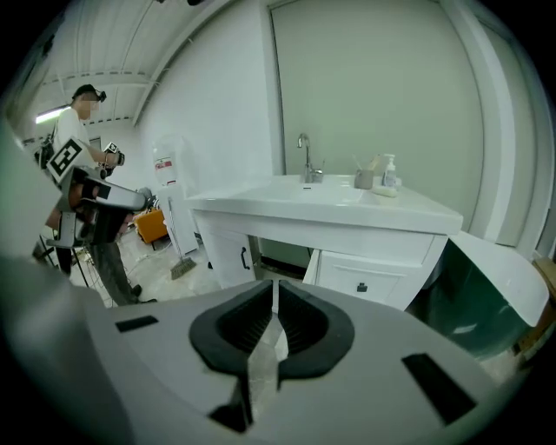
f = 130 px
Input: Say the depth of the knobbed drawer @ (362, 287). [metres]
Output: About 0.327 m.
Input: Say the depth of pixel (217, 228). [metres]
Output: About 0.570 m.
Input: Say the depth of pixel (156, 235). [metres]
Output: About 1.542 m.
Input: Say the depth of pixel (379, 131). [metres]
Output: About 0.571 m.
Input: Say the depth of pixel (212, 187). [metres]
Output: About 1.218 m.
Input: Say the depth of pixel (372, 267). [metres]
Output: About 0.299 m.
